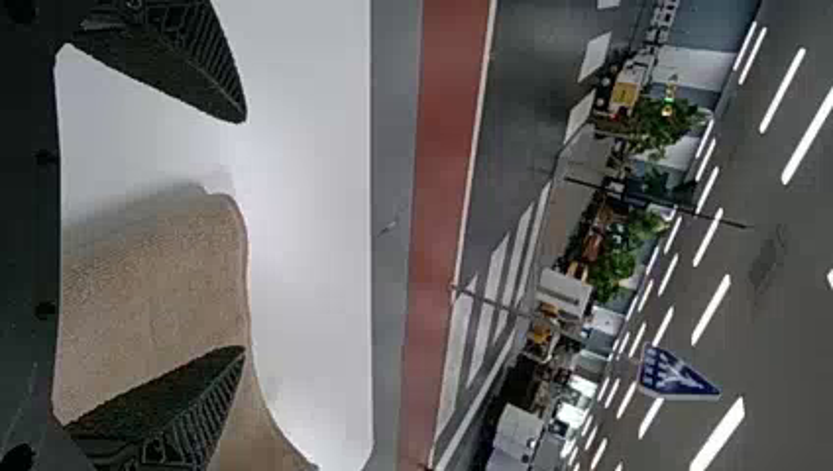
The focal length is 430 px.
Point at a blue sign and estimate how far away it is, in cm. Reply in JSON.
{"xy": [672, 381], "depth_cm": 282.5}
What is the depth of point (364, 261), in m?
0.570
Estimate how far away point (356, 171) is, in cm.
48.8
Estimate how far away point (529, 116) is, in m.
4.356
